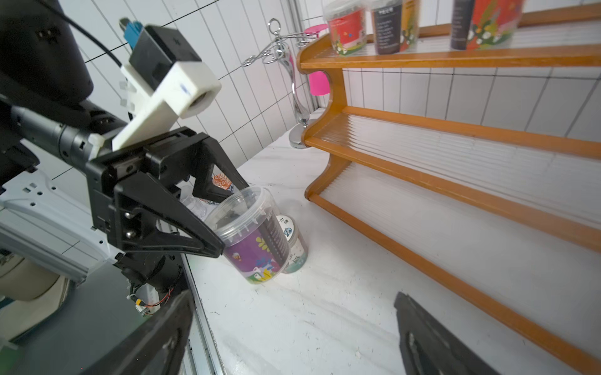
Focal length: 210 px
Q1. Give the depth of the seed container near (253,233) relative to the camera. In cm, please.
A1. 15.4 cm

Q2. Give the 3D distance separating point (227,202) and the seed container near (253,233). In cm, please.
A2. 4.8 cm

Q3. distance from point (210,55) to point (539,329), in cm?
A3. 88.8 cm

